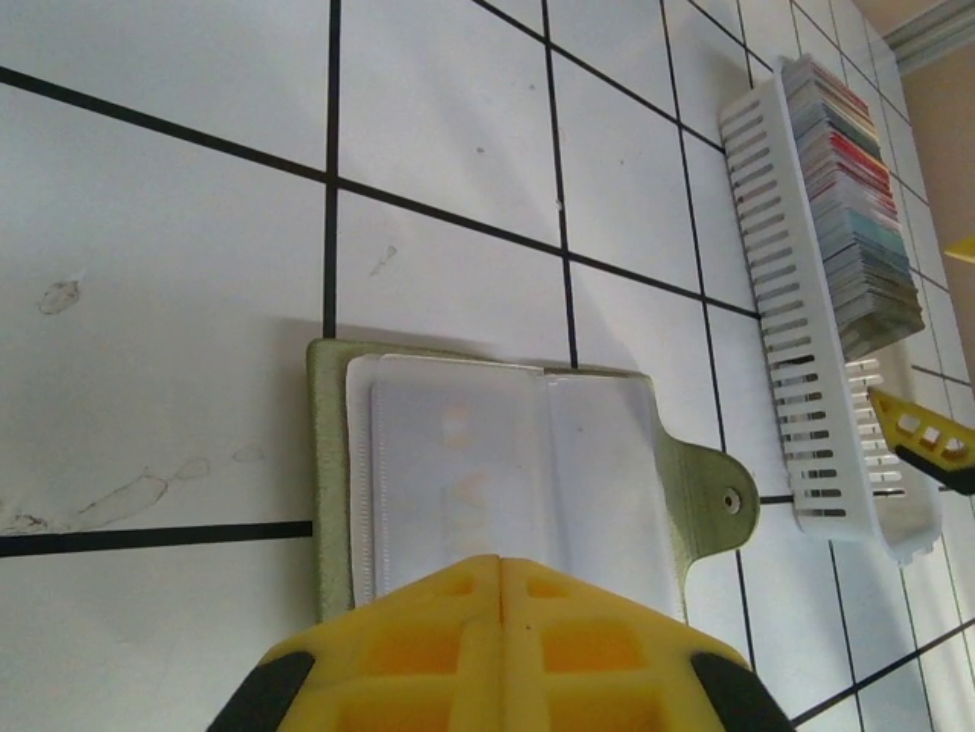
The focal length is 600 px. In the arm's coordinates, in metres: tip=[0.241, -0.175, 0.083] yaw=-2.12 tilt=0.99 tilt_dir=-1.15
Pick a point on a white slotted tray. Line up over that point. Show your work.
White slotted tray: pixel (838, 502)
Where the gripper would land: (310, 576)
Error right in the image ≈ 0.257 m
Error up in the image ≈ 0.028 m
Image right, in the arm's axes = (cos(yaw), sin(yaw)) = (cos(-2.12), sin(-2.12)) = (-0.522, -0.853)
Image up, in the arm's axes = (-sin(yaw), cos(yaw)) = (0.853, -0.522)
Move = error right × image right + error up × image up = 0.257 × (-0.522, -0.853) + 0.028 × (0.853, -0.522) = (-0.110, -0.234) m
New position = tip + move = (0.241, -0.175) + (-0.110, -0.234) = (0.131, -0.409) m
Length of the move = √((-0.110)² + (-0.234)²) = 0.259 m
Lined up already (within 0.02 m)? 0.259 ≥ 0.02, so no
